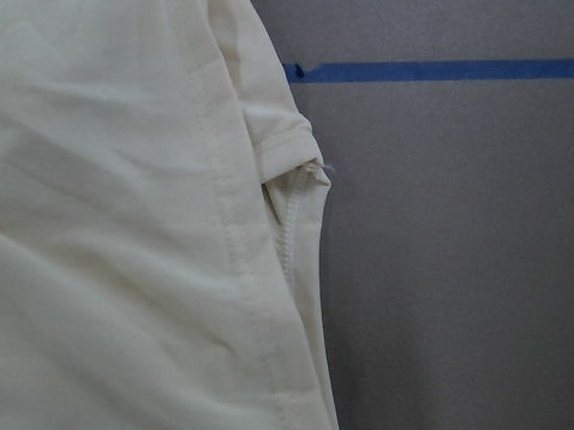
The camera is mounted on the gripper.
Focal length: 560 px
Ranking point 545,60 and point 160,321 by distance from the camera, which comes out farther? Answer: Point 545,60.
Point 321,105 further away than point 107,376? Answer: Yes.
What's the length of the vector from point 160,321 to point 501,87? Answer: 7.6 inches.
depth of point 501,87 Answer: 10.6 inches.
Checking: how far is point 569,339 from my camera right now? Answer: 9.5 inches.
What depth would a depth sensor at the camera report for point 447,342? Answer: 9.4 inches.
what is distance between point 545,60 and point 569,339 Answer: 5.2 inches.
